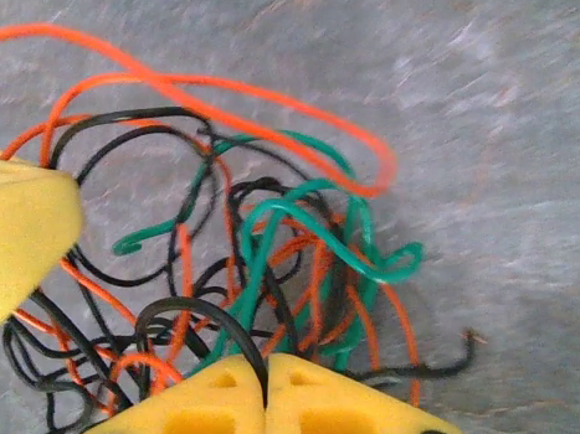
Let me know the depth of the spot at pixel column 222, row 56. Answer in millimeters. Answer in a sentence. It's about 197 mm away.
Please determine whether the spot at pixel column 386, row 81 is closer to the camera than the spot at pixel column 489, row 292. No.
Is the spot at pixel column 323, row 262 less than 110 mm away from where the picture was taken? No.
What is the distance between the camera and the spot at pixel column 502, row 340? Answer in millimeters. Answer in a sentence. I'd say 132 mm.
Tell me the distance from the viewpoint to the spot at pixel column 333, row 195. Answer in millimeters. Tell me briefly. 161 mm or so.
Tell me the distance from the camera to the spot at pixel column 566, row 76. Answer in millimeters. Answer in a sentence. It's 135 mm away.
